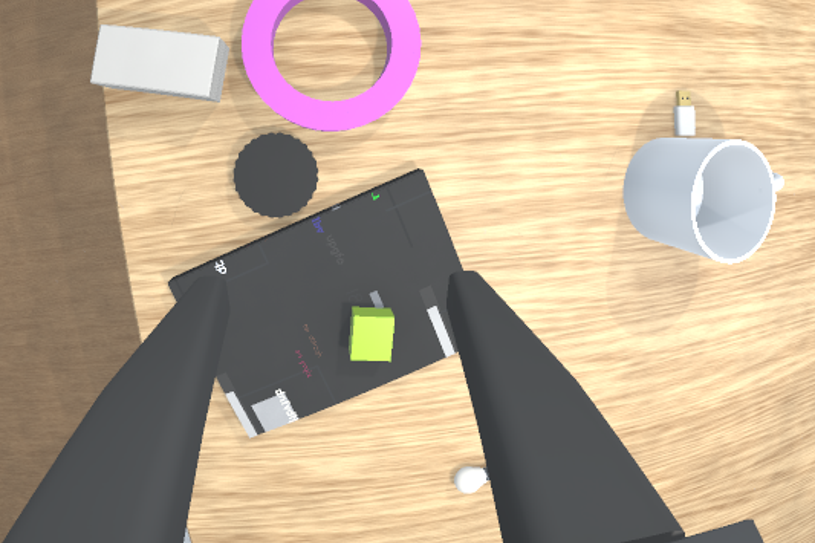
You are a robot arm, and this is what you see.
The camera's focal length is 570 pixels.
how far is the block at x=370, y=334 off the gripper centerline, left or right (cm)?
Right by 2.4 centimeters.
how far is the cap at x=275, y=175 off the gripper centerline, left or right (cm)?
Left by 3.6 centimeters.
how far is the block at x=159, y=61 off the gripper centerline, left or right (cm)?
Left by 10.3 centimeters.
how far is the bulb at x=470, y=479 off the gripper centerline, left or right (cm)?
Right by 10.6 centimeters.
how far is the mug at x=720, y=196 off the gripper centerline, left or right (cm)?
Right by 29.7 centimeters.
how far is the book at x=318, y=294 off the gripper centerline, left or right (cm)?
Left by 0.9 centimeters.
